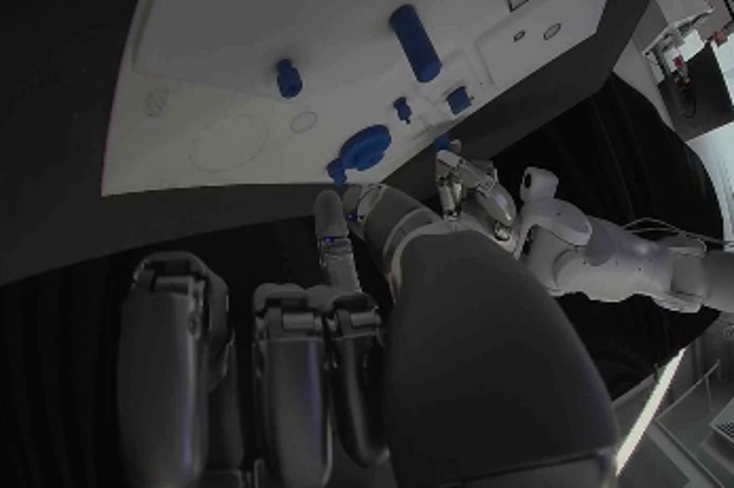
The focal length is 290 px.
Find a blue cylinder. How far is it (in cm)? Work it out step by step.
Location: (411, 34)
Edges: (399, 10), (432, 78)
Size in the image = √((432 − 399)² + (78 − 10)²) = 76 px
Physical size ≈ 4.0 cm
Depth = focal length × physical size ÷ size in the image = 290 × 4.0 ÷ 76 = 15.3 cm
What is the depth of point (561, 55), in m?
0.33
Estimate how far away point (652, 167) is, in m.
1.10
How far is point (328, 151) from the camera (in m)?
0.28
